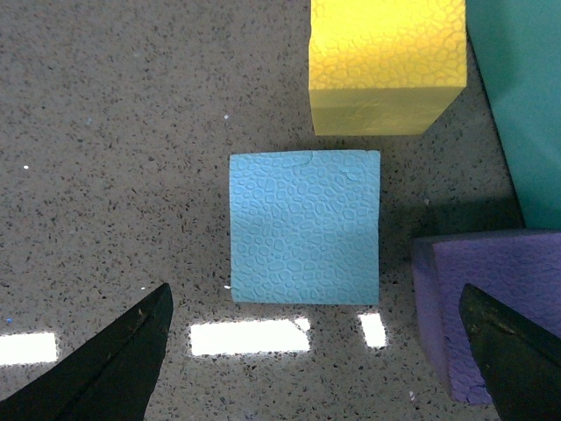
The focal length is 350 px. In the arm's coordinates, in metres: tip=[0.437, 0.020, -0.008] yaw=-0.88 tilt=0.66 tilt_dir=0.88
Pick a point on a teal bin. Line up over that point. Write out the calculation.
Teal bin: at (517, 97)
Going straight down, the gripper lands at: (313, 284)
Offset right in the picture ≈ 0.091 m
Offset up in the picture ≈ 0.085 m
Picture right, in the arm's axes = (cos(yaw), sin(yaw)) = (cos(-0.88), sin(-0.88)) = (0.637, -0.771)
Picture up, in the arm's axes = (-sin(yaw), cos(yaw)) = (0.771, 0.637)
Move = offset right · picture right + offset up · picture up = 0.091 · (0.637, -0.771) + 0.085 · (0.771, 0.637) = (0.124, -0.016) m
Target = tip + move = (0.437, 0.020) + (0.124, -0.016) = (0.561, 0.004) m
Length of the move = √(0.124² + (-0.016)²) = 0.125 m
Lined up already (within 0.02 m)? 0.125 ≥ 0.02, so no
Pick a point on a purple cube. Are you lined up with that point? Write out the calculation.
Purple cube: at (524, 279)
Going straight down, the gripper lands at: (313, 284)
Offset right in the picture ≈ 0.075 m
Offset up in the picture ≈ 0.004 m
Picture right, in the arm's axes = (cos(yaw), sin(yaw)) = (cos(-0.88), sin(-0.88)) = (0.637, -0.771)
Picture up, in the arm's axes = (-sin(yaw), cos(yaw)) = (0.771, 0.637)
Move = offset right · picture right + offset up · picture up = 0.075 · (0.637, -0.771) + 0.004 · (0.771, 0.637) = (0.051, -0.055) m
Target = tip + move = (0.437, 0.020) + (0.051, -0.055) = (0.488, -0.035) m
Length of the move = √(0.051² + (-0.055)²) = 0.075 m
Lined up (within 0.02 m)? 0.075 ≥ 0.02, so no
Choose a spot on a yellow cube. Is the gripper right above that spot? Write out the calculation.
Yellow cube: at (386, 66)
Going straight down, the gripper lands at: (313, 284)
Offset right in the picture ≈ 0.027 m
Offset up in the picture ≈ 0.083 m
Picture right, in the arm's axes = (cos(yaw), sin(yaw)) = (cos(-0.88), sin(-0.88)) = (0.637, -0.771)
Picture up, in the arm's axes = (-sin(yaw), cos(yaw)) = (0.771, 0.637)
Move = offset right · picture right + offset up · picture up = 0.027 · (0.637, -0.771) + 0.083 · (0.771, 0.637) = (0.081, 0.032) m
Target = tip + move = (0.437, 0.020) + (0.081, 0.032) = (0.518, 0.052) m
Length of the move = √(0.081² + 0.032²) = 0.087 m
Lined up (within 0.02 m)? 0.087 ≥ 0.02, so no
